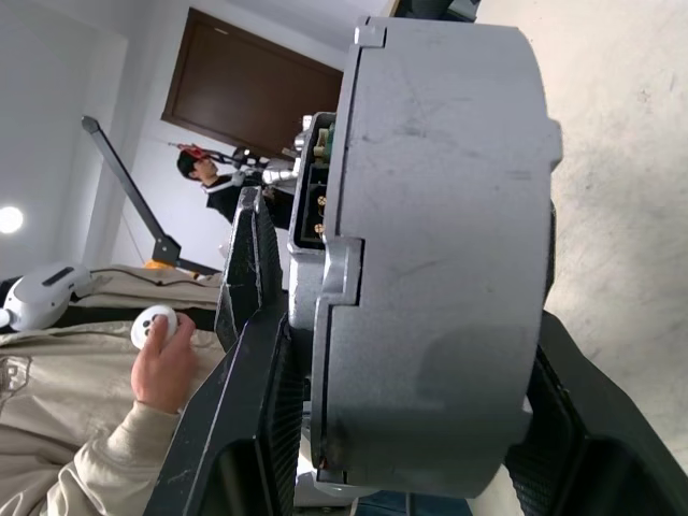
Prompt: I'd like the distance from the camera to the spot at <390, 70>. Reply in plain English.
Response: Depth: 7.1 centimeters.

Prompt: What's the distance between the spot at <656, 184> and the spot at <303, 343>? Reply in plain English.
Response: It comes to 22.4 centimeters.

Prompt: distance camera the spot at <497, 155>
Reply in plain English.
Response: 6.2 centimeters.

Prompt: Give me the range from the camera to the spot at <303, 343>. Reply in plain English.
Response: Approximately 7.4 centimeters.

Prompt: Which sits further from the lens, the spot at <656, 184> or the spot at <392, 356>? Reply in plain English.
Response: My answer is the spot at <656, 184>.

